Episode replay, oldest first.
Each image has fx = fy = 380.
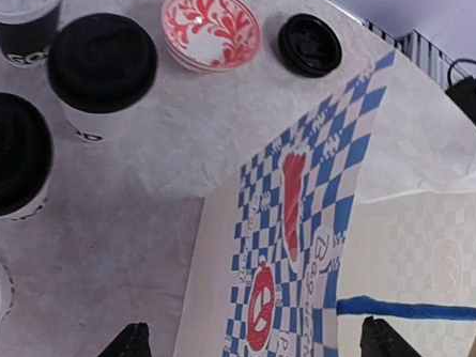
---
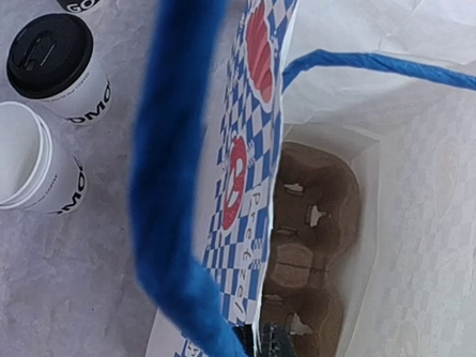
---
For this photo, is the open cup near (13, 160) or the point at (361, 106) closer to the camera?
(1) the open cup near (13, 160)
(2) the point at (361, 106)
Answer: (2)
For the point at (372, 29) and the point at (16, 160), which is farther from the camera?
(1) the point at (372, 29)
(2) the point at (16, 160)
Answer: (2)
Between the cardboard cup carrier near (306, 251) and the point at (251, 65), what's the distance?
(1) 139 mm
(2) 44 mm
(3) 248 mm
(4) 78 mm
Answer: (3)
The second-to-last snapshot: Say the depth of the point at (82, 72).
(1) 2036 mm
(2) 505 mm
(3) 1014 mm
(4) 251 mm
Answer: (4)
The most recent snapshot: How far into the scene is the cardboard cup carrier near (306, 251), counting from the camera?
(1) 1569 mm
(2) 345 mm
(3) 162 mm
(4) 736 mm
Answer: (2)
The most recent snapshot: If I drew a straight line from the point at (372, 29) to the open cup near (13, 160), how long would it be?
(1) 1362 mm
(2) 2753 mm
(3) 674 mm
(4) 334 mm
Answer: (4)
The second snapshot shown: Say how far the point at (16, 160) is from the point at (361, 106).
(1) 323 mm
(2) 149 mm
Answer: (1)
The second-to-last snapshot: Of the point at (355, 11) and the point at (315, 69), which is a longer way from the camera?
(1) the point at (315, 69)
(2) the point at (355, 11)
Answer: (2)
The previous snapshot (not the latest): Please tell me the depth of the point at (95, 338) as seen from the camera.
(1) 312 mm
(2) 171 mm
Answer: (1)
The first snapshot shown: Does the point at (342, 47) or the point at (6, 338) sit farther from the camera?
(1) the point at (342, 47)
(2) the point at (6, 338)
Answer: (1)
